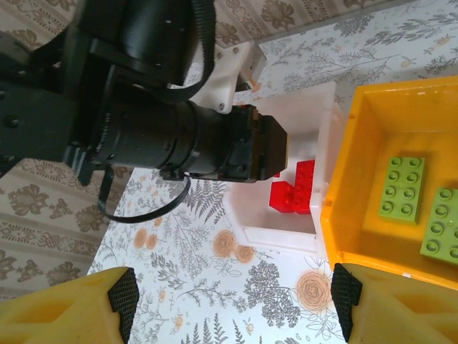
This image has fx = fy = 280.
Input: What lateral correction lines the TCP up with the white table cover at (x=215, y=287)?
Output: The left/right displacement of the white table cover at (x=215, y=287) relative to the tool tip is 2.2 centimeters left.
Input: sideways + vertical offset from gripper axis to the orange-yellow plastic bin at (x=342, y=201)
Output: The in-plane displacement from the gripper axis to the orange-yellow plastic bin at (x=342, y=201) amounts to 10.2 centimeters right and 6.0 centimeters down.
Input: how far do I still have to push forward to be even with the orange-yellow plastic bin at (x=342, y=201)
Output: Counting only the direction the gripper points, the orange-yellow plastic bin at (x=342, y=201) is ahead of the jaw tips by 14.9 centimeters.
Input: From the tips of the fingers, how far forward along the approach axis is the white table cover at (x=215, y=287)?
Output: The axial distance from the jaws to the white table cover at (x=215, y=287) is 21.4 centimeters.
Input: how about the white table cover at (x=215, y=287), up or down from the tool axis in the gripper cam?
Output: In the camera picture, the jaws need to travel toward the white table cover at (x=215, y=287) by going down.
